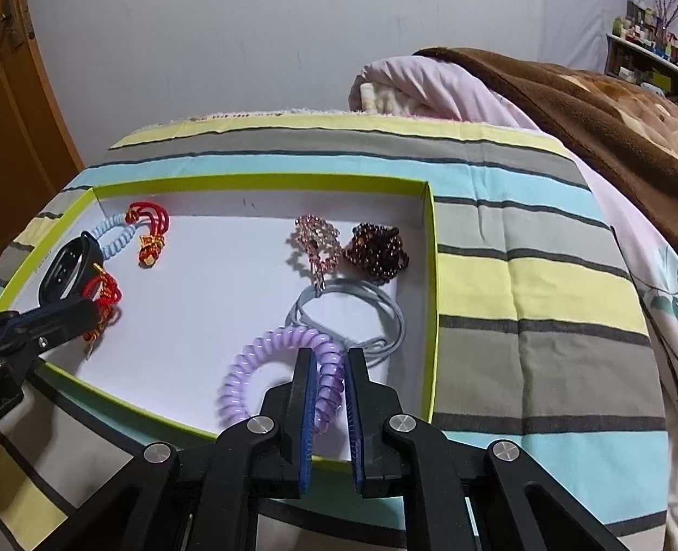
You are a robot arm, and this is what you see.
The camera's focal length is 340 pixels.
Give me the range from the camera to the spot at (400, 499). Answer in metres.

Approximately 0.104m.

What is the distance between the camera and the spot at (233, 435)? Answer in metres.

Its depth is about 0.069m.

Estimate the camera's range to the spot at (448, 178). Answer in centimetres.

About 24.0cm from the camera.

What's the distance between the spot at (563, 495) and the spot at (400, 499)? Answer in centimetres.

Estimated: 7.4cm.

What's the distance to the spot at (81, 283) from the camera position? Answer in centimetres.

Maybe 16.6cm.

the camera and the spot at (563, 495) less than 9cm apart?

Yes

